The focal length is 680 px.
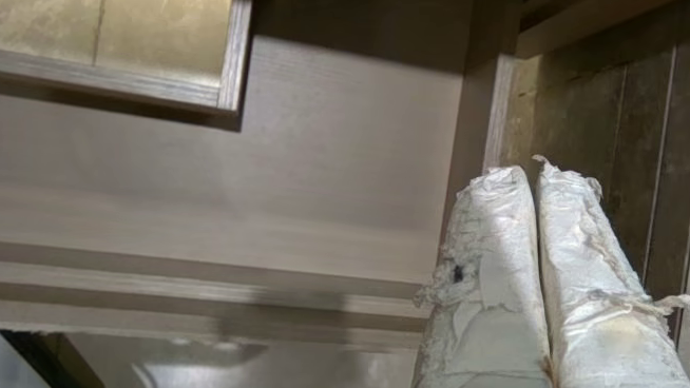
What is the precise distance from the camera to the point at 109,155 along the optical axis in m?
0.73

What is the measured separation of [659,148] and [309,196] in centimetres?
37.3

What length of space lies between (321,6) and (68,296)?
14.95 inches

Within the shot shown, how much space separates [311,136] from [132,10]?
0.691 feet

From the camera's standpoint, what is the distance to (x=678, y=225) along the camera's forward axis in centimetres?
51.7

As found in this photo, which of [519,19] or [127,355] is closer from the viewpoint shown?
[519,19]

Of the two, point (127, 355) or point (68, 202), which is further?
point (127, 355)

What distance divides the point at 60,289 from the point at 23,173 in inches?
5.93

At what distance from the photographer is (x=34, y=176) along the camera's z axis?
2.360 ft

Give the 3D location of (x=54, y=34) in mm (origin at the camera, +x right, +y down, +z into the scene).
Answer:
(-271, -152, 718)

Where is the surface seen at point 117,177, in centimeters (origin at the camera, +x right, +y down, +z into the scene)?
(-22.1, -1.5, 73.1)

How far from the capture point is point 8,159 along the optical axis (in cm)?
71.5

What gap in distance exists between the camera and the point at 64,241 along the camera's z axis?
727mm

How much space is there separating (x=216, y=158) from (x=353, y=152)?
5.65 inches

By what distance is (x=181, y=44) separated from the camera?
2.399 feet

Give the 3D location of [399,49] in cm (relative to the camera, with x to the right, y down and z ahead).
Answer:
(6.4, -16.2, 76.7)

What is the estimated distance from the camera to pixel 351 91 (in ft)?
2.50

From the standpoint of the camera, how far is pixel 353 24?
759 mm

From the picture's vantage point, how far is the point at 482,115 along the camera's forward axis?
27.23 inches

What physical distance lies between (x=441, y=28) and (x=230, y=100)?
269 mm
